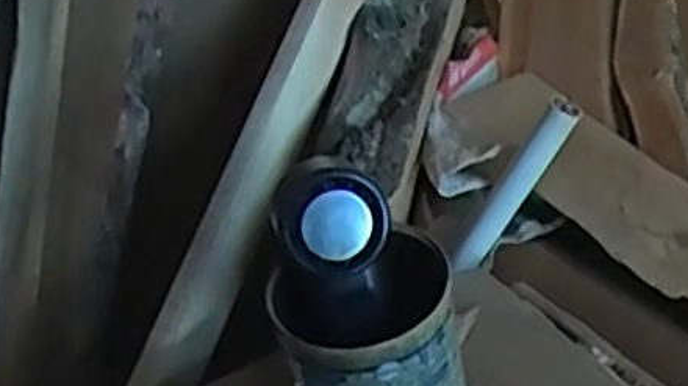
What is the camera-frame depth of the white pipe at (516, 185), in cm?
73.6
